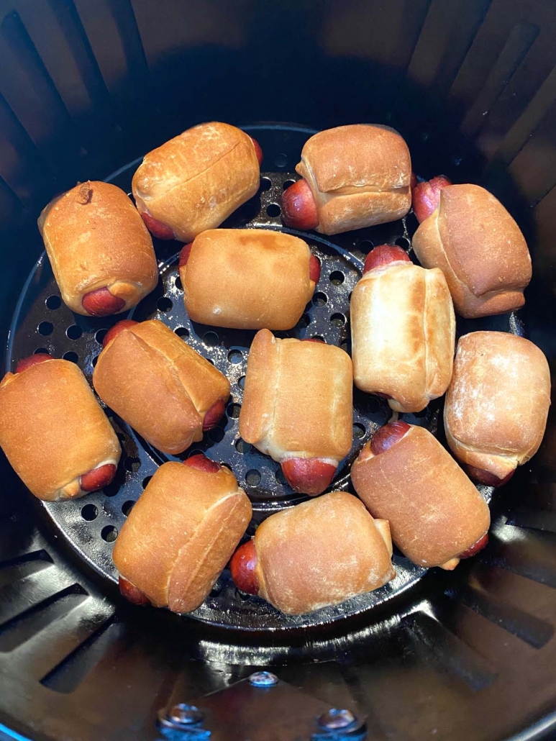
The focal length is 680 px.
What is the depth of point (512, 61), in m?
0.268
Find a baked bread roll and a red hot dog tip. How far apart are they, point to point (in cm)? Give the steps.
Baked bread roll: pixel (402, 330), depth: about 26.6 cm
Red hot dog tip: pixel (244, 567), depth: about 26.8 cm
Difference in the image plane: about 11.3 cm
Depth difference = 26.8 - 26.6 = 0.2 cm
Total distance = sqrt(difference in the image plane^2 + depth difference^2) = sqrt(11.3^2 + 0.2^2) = 11.3 cm
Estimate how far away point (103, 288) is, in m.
0.278
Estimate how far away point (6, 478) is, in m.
0.292
